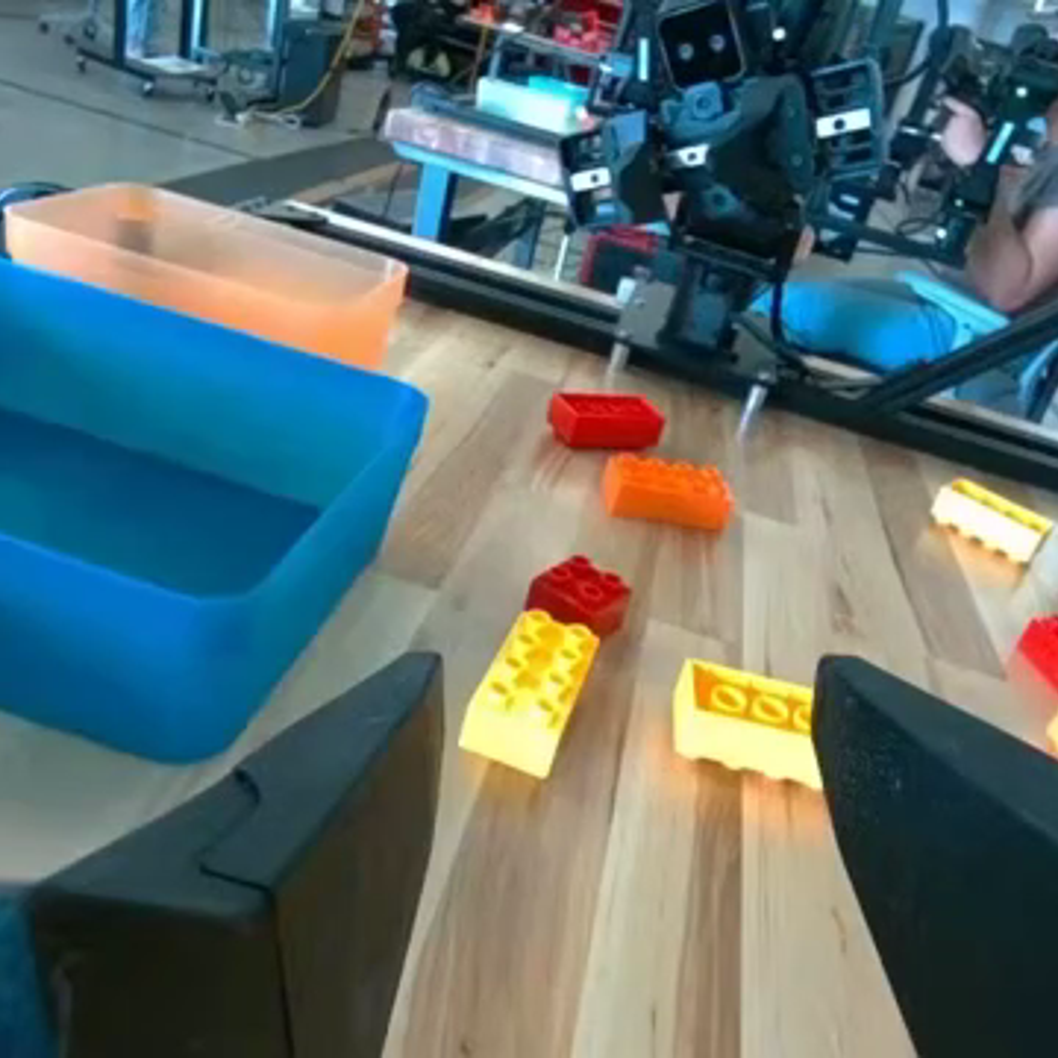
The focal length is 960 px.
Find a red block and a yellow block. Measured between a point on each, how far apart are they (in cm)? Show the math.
Red block: pixel (583, 592), depth: about 38.6 cm
Yellow block: pixel (524, 700), depth: about 31.5 cm
Offset in the image plane: about 3.8 cm
Depth offset = 38.6 - 31.5 = 7.1 cm
Straight-line distance = sqrt(offset in the image plane^2 + depth offset^2) = sqrt(3.8^2 + 7.1^2) = 8.1 cm
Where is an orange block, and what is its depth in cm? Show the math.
Pixel: (659, 489)
Opposite edges: (603, 482), (734, 502)
Span in the image = sqrt((734 - 603)^2 + (502 - 482)^2) = 133 px
Physical span: about 7.0 cm
Distance = focal length * physical span / span in the image = 960 * 7.0 / 133 = 50.5 cm
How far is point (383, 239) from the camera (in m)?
0.78
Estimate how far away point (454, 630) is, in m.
0.38
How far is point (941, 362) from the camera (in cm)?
68.9
